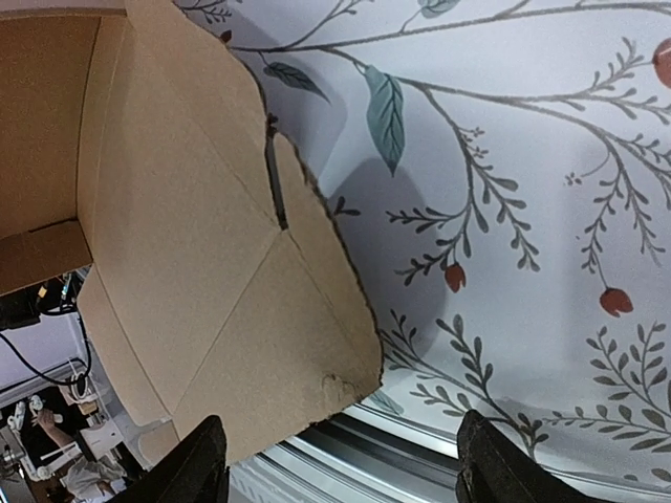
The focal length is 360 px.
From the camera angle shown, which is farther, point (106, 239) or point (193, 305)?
point (106, 239)

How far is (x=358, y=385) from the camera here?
11.3cm

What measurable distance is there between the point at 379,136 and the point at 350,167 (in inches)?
0.51

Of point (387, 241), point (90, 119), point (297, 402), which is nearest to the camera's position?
point (387, 241)

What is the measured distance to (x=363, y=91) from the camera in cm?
9.4

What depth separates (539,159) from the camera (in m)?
0.072

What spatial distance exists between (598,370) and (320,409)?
0.098 metres

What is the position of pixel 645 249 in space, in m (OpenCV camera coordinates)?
(0.070, 0.000, 0.060)

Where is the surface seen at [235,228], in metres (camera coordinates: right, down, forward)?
(-0.041, -0.008, 0.141)

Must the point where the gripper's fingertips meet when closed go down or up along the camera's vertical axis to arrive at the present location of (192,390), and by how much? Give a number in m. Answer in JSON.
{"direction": "down", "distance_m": 0.045}

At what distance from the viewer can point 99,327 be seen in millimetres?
306

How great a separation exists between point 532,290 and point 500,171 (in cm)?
3.1

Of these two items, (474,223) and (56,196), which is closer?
(474,223)

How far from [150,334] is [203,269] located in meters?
0.127

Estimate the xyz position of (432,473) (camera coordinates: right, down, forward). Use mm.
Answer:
(39, 91, 122)

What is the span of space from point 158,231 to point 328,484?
0.168 metres

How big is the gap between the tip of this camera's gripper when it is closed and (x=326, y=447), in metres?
0.073

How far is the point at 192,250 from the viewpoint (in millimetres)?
168

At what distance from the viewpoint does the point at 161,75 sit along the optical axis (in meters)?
0.151

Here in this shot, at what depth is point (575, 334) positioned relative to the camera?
0.075 m

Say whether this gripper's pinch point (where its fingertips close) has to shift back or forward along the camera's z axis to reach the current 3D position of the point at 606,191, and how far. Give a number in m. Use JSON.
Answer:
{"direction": "back", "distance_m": 0.030}

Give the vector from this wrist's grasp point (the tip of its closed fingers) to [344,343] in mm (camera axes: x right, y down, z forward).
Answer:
(1, -22, 23)

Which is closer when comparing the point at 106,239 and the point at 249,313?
the point at 249,313

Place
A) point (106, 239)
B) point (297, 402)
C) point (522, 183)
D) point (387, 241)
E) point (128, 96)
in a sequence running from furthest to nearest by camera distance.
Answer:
1. point (106, 239)
2. point (128, 96)
3. point (297, 402)
4. point (387, 241)
5. point (522, 183)

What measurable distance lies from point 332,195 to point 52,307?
22.35 inches

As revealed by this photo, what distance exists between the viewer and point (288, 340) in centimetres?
13.6

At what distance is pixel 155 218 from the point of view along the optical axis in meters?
0.187
